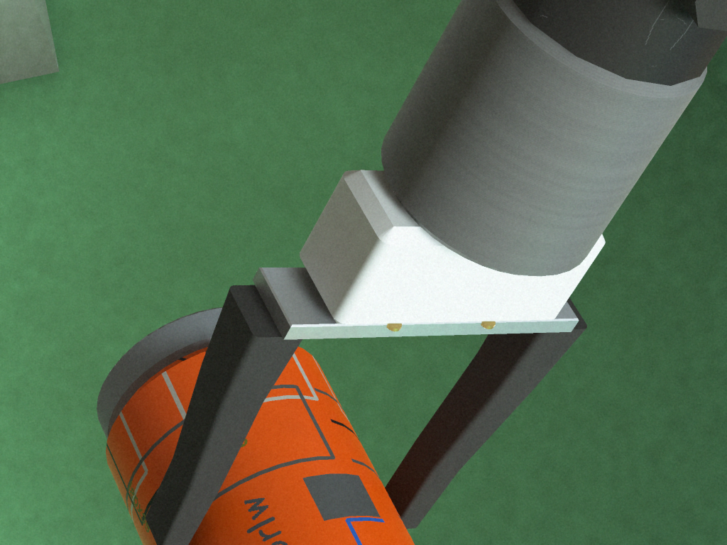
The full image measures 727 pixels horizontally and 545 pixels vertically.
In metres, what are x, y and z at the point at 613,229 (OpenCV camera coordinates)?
(0.221, -0.038, 1.871)

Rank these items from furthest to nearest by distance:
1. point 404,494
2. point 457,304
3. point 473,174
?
point 404,494 → point 457,304 → point 473,174

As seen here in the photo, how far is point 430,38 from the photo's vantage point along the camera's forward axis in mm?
1931

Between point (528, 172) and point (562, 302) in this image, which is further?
point (562, 302)

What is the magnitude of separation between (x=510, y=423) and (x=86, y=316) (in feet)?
1.253

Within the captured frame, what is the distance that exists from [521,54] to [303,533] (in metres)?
0.181

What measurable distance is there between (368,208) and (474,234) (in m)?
0.031

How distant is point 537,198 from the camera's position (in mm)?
550

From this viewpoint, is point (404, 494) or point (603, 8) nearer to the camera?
point (603, 8)

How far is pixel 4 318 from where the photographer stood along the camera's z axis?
1.849 meters

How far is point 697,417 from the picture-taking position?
1816 millimetres

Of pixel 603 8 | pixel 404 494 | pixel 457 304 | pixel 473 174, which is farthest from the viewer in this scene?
pixel 404 494

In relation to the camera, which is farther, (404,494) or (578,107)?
(404,494)

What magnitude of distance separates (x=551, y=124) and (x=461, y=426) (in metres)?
0.159

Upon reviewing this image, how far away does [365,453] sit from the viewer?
68.5cm

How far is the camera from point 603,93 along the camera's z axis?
529 mm

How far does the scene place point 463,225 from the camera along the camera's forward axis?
1.835 feet

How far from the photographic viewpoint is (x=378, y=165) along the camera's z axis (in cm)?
189.2

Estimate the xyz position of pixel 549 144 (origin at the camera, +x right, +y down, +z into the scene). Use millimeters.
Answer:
(48, -33, 540)

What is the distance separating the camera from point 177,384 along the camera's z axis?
67.5 centimetres

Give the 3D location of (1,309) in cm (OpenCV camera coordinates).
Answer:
(-31.8, 3.3, 185.1)

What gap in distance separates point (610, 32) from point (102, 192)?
1.396m

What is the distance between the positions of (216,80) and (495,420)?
50.48 inches
